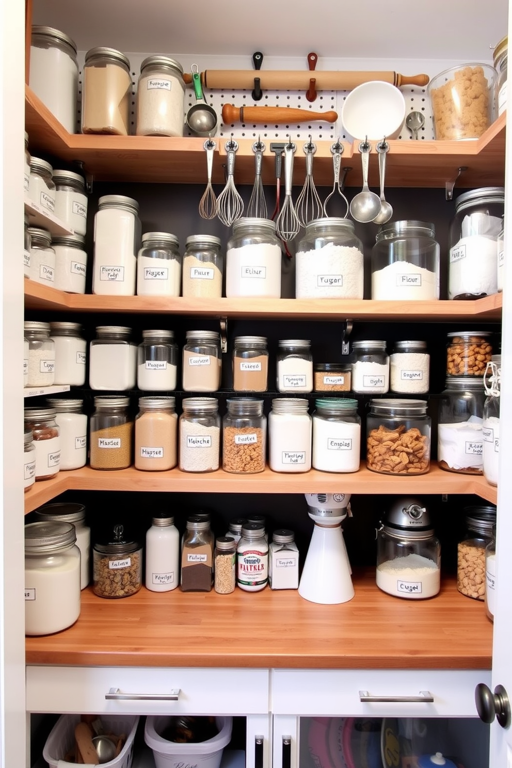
Which of these is bigger in the real scene: the tall glass jar at [475, 242] or the jar of nuts at [474, 550]? Answer: tall glass jar
To pick up the wooden rolling pin at [272, 114], how wide is it across, in m? Number only. Answer: 0.04
I'm curious how wide the tall glass jar at [475, 242] is. Report lengths in m. Number only. Answer: 0.11
For my lab report, what is the width of the small glass jar at [50, 577], in m? Number only. Answer: 0.11
Work out how far the small glass jar at [50, 577] is from the camera's viewpoint. Report lengths in m. Number only. Answer: 1.09
Can you estimate how long the small glass jar at [50, 577] is, in m? Number only. Answer: 0.22
Please tell me how long the small whisk at [308, 191] is. Report lengths in m. Number only. Answer: 0.23
